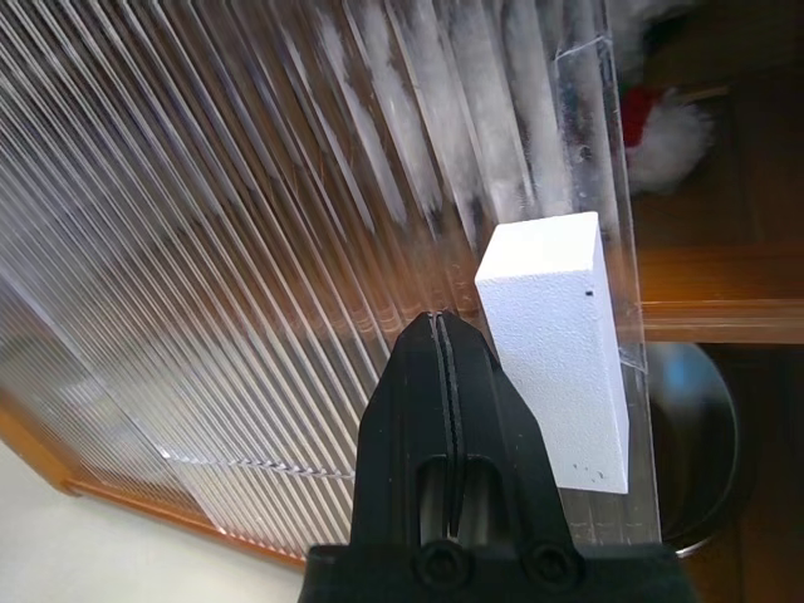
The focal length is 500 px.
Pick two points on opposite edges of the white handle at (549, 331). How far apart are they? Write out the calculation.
Actual size ≈ 6.1 cm
Opposite edges: (532, 220), (574, 488)
Size in the image = √((574 − 532)² + (488 − 220)²) = 271 px
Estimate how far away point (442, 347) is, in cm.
9.1
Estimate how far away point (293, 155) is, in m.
0.145
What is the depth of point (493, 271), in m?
0.092
